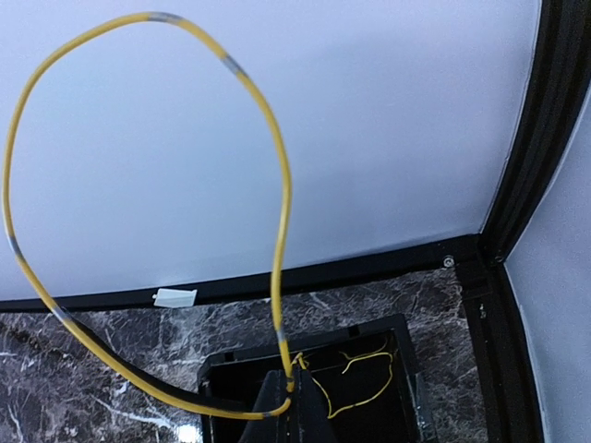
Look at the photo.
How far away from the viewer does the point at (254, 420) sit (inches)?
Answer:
~2.6in.
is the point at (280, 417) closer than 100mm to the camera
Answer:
Yes.
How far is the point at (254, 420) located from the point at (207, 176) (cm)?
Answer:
~19.2cm.
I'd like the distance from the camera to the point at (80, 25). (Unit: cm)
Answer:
~12.7cm.
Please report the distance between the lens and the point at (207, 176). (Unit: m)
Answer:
~0.231m.
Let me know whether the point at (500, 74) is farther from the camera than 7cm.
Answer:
Yes.
